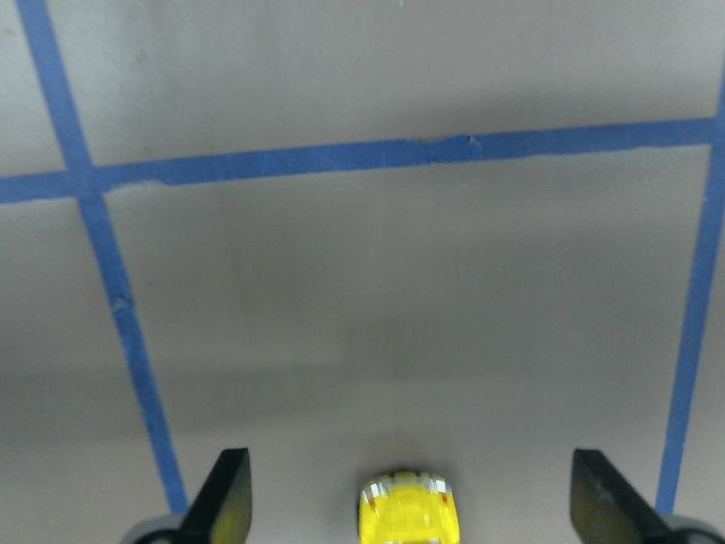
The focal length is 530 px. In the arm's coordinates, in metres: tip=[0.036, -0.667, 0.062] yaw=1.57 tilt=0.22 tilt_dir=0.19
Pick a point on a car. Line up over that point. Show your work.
Car: pixel (406, 507)
Spot straight below the gripper: (388, 353)
Offset right in the picture: about 0.005 m
Offset up in the picture: about -0.060 m
Picture right, in the arm's axes = (cos(yaw), sin(yaw)) = (cos(1.57), sin(1.57)) = (0.001, 1.000)
Picture up, in the arm's axes = (-sin(yaw), cos(yaw)) = (-1.000, 0.001)
Move = offset right * picture right + offset up * picture up = 0.005 * (0.001, 1.000) + (-0.060) * (-1.000, 0.001) = (0.060, 0.005) m
Target = tip + move = (0.036, -0.667) + (0.060, 0.005) = (0.096, -0.662) m
Distance to move = sqrt(0.060^2 + 0.005^2) = 0.060 m
Lined up to begin with (within 0.02 m)? 0.060 >= 0.02, so no
